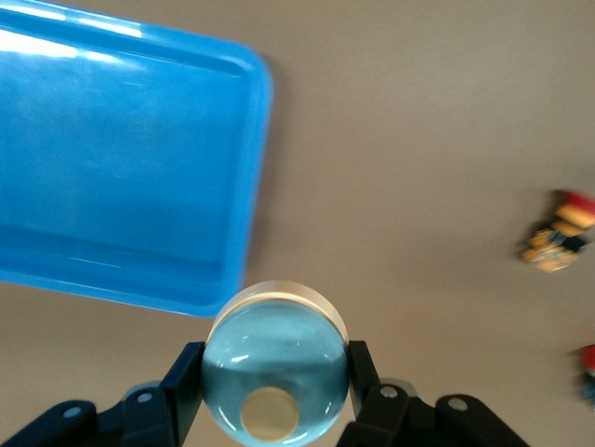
sensor-to-point at 479,418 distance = 9.7cm
the point at 496,426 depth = 9.4cm
the point at 123,128 z distance from camera = 33.6cm
range to the point at 212,239 = 37.0cm
lens-to-point at 484,141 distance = 33.8cm
range to the point at 375,35 = 31.1cm
